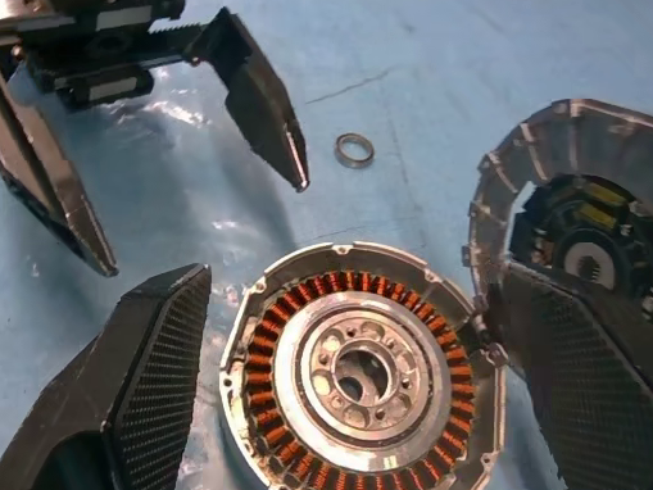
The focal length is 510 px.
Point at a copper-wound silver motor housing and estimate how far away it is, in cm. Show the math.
Pixel: (363, 394)
Edge pixels: (220, 386), (504, 386)
Size in pixels = 504 - 220 = 284 px
Physical size ≈ 9.4 cm
Depth = focal length · physical size / size in pixels = 510 · 9.4 / 284 = 16.9 cm
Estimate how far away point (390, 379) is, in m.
0.17
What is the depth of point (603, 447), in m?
0.07
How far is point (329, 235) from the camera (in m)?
0.23
